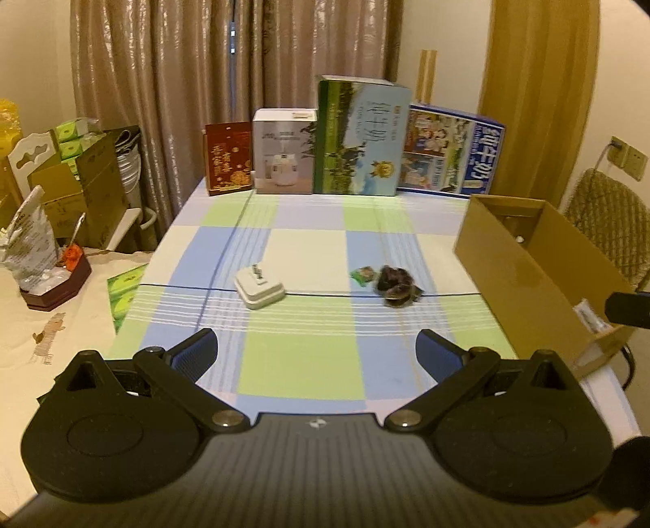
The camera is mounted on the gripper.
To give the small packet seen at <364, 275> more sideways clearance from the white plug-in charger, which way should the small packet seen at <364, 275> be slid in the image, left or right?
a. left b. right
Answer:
b
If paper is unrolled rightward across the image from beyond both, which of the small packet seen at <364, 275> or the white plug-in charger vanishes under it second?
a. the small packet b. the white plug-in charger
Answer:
a
